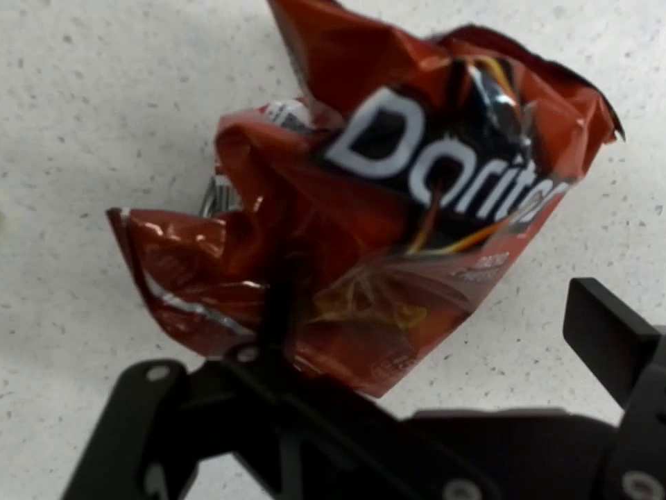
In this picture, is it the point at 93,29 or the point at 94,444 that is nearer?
the point at 94,444

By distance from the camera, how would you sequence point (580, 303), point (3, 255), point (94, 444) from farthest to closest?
point (3, 255)
point (580, 303)
point (94, 444)

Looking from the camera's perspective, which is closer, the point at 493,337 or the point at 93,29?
the point at 93,29

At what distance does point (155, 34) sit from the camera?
16.1 cm

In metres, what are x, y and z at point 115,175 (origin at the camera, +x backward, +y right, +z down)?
(-0.178, -0.076, -0.026)

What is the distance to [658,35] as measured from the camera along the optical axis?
16.7 cm

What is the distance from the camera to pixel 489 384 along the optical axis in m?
0.215

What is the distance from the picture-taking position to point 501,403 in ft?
0.720

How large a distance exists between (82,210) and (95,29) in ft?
0.200

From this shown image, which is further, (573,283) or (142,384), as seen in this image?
(573,283)

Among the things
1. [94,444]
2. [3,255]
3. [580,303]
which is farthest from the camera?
[3,255]

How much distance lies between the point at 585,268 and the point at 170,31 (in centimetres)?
17.1

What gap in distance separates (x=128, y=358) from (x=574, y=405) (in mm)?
189

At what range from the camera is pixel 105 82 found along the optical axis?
0.166 metres

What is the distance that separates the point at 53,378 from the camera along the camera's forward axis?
0.683 feet

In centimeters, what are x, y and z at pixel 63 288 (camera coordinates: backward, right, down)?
(-19.3, -10.2, 1.5)

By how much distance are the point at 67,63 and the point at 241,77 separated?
0.055 metres

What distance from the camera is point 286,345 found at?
0.438 ft

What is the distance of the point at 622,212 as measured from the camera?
0.189 m

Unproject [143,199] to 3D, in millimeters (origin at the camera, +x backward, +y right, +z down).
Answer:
(-181, -67, -18)

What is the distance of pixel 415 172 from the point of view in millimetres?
108

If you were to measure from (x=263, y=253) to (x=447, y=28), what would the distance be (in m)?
0.096

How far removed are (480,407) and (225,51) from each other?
6.84 inches
